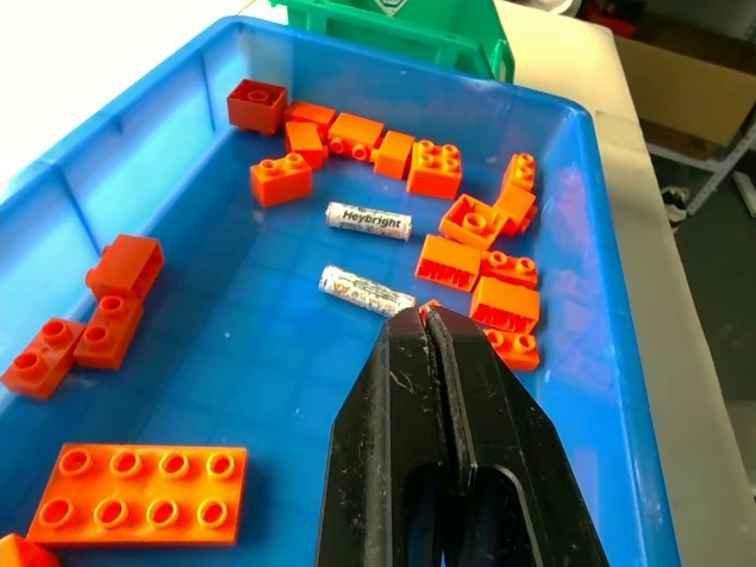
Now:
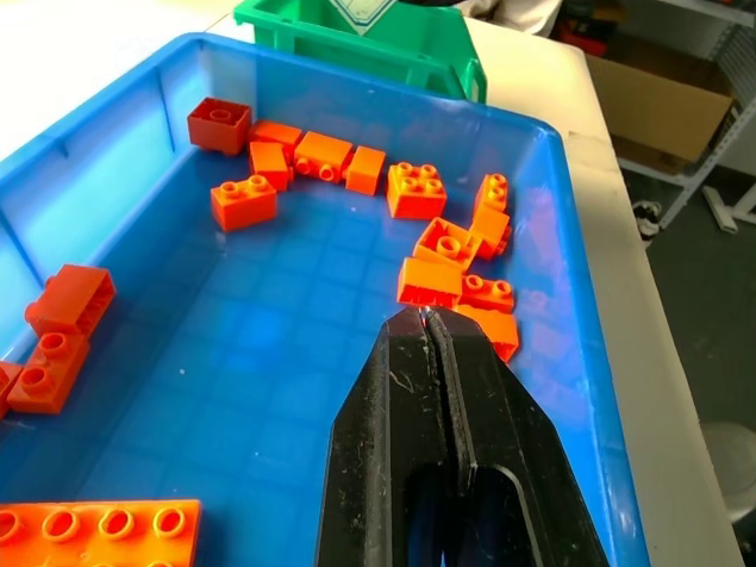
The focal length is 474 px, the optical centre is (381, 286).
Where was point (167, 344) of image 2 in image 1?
[212, 310]
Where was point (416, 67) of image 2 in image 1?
[445, 47]
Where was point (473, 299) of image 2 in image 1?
[496, 274]
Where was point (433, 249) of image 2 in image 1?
[460, 224]
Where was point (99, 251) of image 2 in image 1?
[149, 223]
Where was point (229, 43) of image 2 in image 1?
[266, 26]
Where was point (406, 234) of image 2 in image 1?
[432, 210]
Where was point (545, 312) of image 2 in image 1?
[574, 291]
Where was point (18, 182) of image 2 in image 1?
[80, 156]
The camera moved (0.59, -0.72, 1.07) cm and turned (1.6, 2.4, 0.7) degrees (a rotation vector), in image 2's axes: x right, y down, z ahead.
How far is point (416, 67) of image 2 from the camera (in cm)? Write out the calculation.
Match in image 1: (445, 47)
Lens distortion: small
Without the rotation = (445, 47) rotated by (-1.6, -2.4, -0.7) degrees = (421, 64)
Parallax in x = 421 − 416 = 5 px, too small to triangulate
Estimated depth ≈ 27.6 cm
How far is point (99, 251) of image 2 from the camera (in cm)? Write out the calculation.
Match in image 1: (149, 223)
Lens distortion: small
Without the rotation = (149, 223) rotated by (-1.6, -2.4, -0.7) degrees = (124, 238)
Parallax in x = 124 − 99 = 25 px
Pixels from centre = 124 − 381 = -257 px
Depth = (focal length × move right − pixels from centre × move ahead) / parallax = (474 × 0.59 − (-257) × 1.07) / 25 = (279.66 − (-274.99)) / 25 = 554.65 / 25 = 22.2 cm
